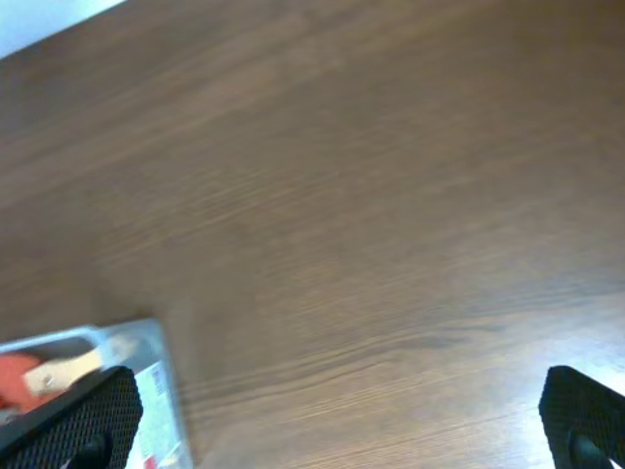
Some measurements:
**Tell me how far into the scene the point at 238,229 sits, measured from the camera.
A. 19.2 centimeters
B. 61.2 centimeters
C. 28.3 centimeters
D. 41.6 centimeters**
D.

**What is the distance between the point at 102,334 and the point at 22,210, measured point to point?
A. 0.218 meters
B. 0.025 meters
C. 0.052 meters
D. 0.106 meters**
A.

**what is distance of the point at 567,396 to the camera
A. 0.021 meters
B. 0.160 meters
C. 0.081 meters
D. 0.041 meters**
C.

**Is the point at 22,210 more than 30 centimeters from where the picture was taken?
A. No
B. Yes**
B.

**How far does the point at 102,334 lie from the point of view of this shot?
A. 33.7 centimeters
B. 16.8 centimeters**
A.

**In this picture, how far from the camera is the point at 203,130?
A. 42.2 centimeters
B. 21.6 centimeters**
A.

